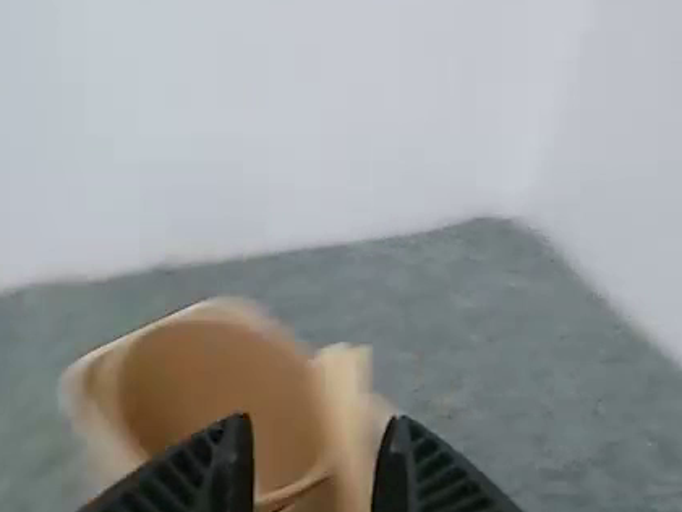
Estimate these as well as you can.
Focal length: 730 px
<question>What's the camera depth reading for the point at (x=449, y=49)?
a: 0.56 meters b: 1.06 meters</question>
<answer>a</answer>
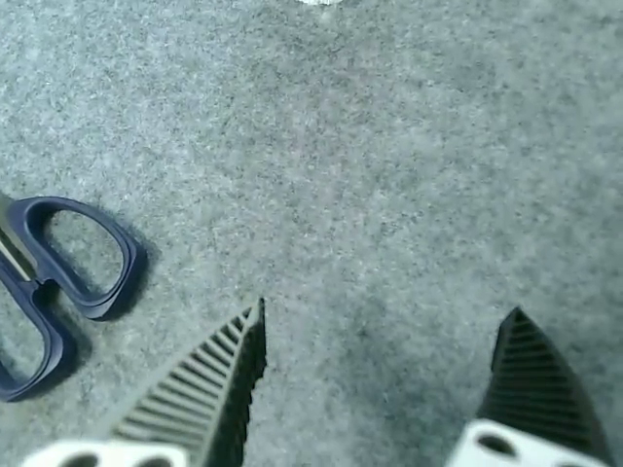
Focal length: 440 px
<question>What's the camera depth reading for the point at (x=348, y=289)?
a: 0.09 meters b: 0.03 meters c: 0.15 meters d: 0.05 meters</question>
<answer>c</answer>
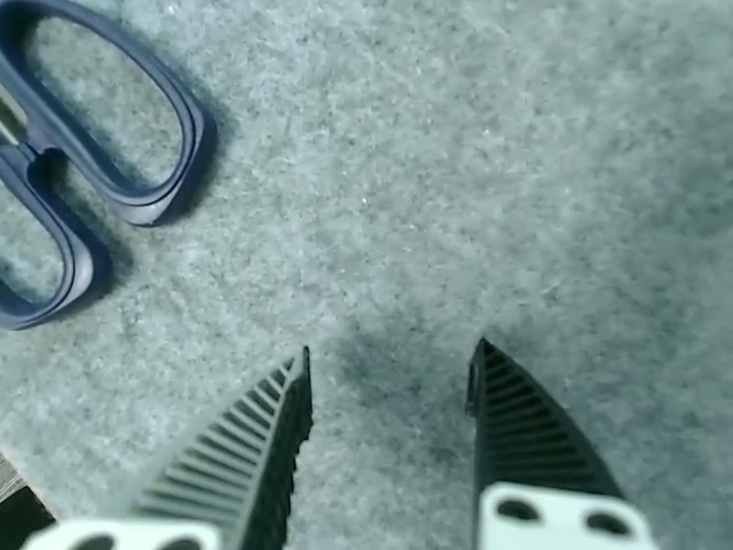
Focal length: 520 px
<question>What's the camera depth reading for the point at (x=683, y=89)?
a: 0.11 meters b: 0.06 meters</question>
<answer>a</answer>
